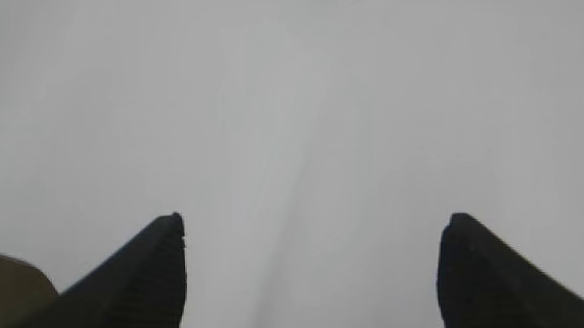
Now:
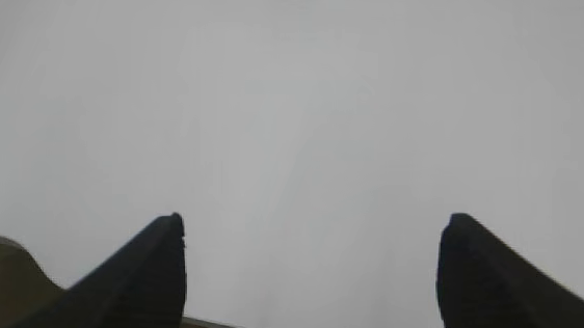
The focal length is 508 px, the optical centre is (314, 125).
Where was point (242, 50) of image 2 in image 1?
[275, 57]
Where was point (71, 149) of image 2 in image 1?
[93, 165]
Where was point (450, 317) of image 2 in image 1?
on the gripper
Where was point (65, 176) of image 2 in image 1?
[87, 195]
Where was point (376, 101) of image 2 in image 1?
[419, 121]
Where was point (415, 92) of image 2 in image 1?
[462, 113]
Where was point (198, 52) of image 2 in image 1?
[229, 58]
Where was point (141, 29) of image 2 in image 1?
[169, 29]
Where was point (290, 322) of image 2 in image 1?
out of view
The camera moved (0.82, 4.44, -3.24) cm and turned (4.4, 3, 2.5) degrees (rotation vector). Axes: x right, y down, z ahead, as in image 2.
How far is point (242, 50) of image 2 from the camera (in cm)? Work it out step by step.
Same point in image 1: (275, 57)
Lens distortion: small
With the camera's turn undone = (275, 57) rotated by (-4.4, -3, -2.5) degrees = (246, 98)
Parallax in y = 98 − 50 = 48 px
Pixels from centre = 98 − 125 = -27 px
Depth = (focal length × move down − pixels from centre × move ahead) ÷ parallax = (508 × 4.44 − (-27) × (-3.24)) ÷ 48 = (2255.52 − 87.48) ÷ 48 = 2168.04 ÷ 48 = 45.2 cm
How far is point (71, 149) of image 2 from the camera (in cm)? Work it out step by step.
Same point in image 1: (93, 165)
Lens distortion: small
With the camera's turn undone = (93, 165) rotated by (-4.4, -3, -2.5) degrees = (61, 217)
Parallax in y = 217 − 149 = 68 px
Pixels from centre = 217 − 125 = 92 px
Depth = (focal length × move down − pixels from centre × move ahead) ÷ parallax = (508 × 4.44 − 92 × (-3.24)) ÷ 68 = (2255.52 − (-298.08)) ÷ 68 = 2553.6 ÷ 68 = 37.6 cm
